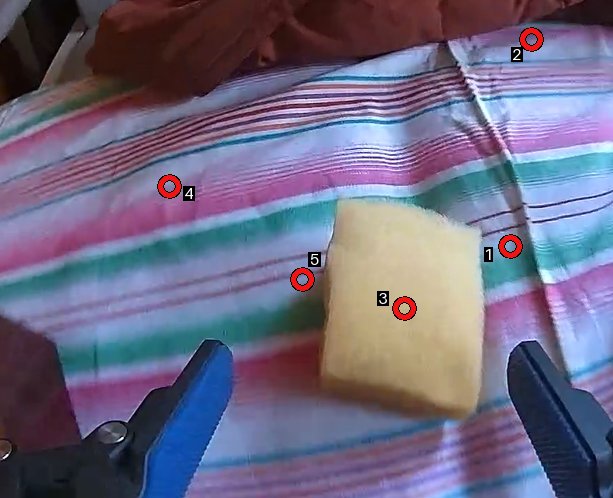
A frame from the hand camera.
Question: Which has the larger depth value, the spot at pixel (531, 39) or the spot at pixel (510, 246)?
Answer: the spot at pixel (531, 39)

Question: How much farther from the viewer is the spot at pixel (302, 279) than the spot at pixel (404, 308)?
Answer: 0.044 m

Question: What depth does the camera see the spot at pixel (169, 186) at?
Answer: 0.211 m

